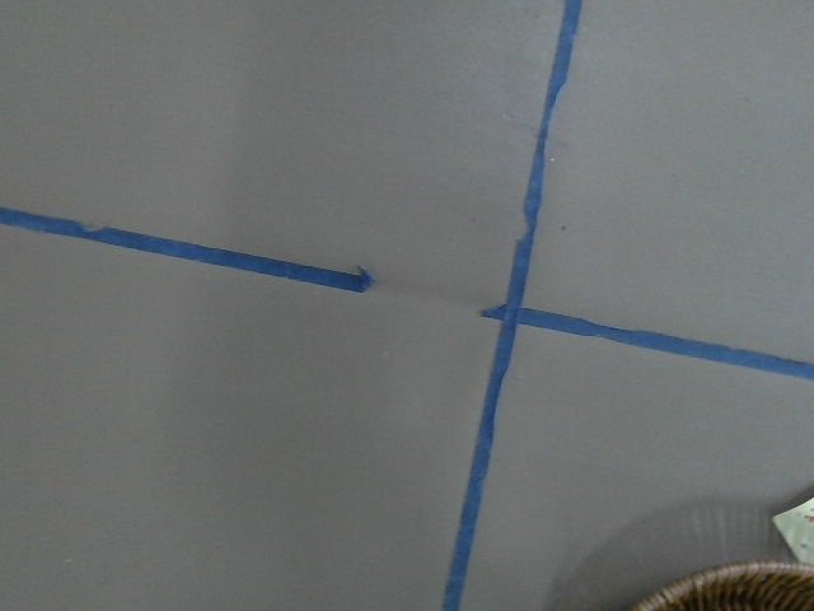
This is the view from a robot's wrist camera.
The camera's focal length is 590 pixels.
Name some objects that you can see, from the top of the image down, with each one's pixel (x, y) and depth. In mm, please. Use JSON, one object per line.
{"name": "blue tape", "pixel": [116, 237], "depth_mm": 362}
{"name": "blue tape", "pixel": [570, 325], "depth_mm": 356}
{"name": "blue tape", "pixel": [481, 458], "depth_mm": 355}

